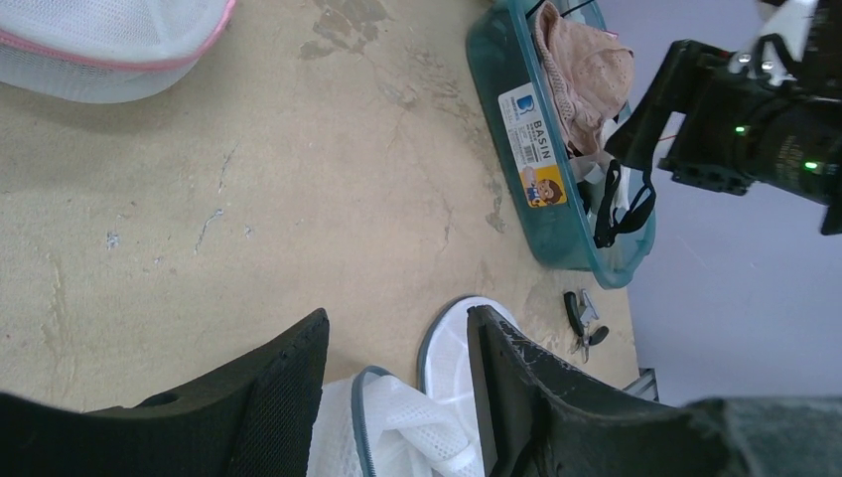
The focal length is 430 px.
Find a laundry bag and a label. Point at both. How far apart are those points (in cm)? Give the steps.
Laundry bag: pixel (88, 50), depth ≈ 14.8 cm
Label: pixel (527, 131), depth ≈ 43.4 cm
Offset across the image ≈ 22.6 cm
Depth offset = 43.4 - 14.8 = 28.6 cm
Total distance = √(offset across the image² + depth offset²) = √(22.6² + 28.6²) = 36.5 cm
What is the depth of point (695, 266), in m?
0.668
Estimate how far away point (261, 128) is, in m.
0.281
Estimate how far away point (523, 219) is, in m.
0.489
